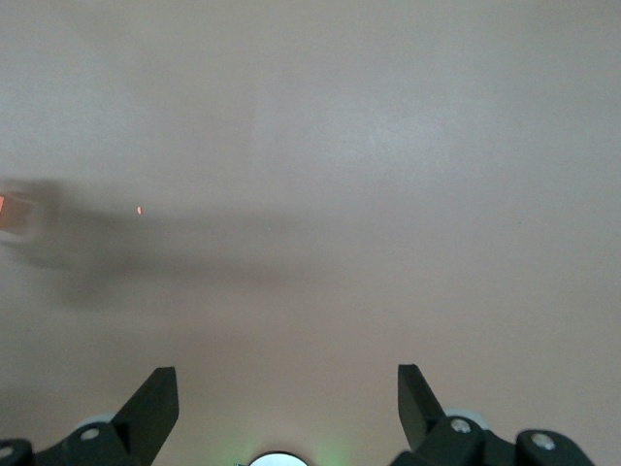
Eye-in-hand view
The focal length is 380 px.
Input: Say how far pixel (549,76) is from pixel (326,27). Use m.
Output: 0.369 m
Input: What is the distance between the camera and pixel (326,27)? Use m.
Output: 0.599 m
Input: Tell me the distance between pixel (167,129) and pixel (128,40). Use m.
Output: 0.154 m
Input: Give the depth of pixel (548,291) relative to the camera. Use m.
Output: 0.666 m
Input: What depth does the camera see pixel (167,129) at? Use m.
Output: 0.637 m
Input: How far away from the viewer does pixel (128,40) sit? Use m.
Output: 0.613 m
